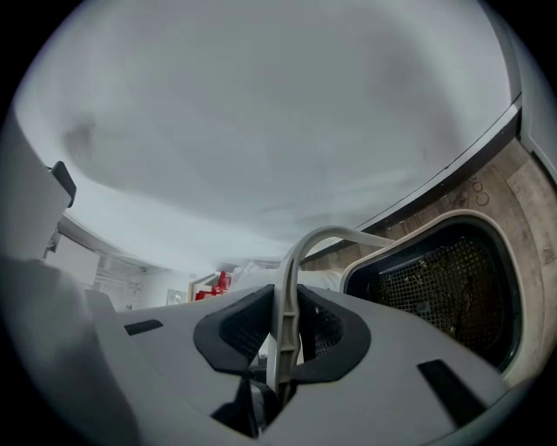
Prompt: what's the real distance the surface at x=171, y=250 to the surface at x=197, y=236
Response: 40 centimetres.

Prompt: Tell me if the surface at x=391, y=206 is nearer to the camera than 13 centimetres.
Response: No.

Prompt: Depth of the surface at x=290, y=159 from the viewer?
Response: 18 centimetres.

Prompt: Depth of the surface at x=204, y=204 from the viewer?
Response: 27 centimetres.

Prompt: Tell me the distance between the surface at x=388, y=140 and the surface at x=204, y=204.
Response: 35 centimetres.

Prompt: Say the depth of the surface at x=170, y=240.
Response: 49 centimetres.

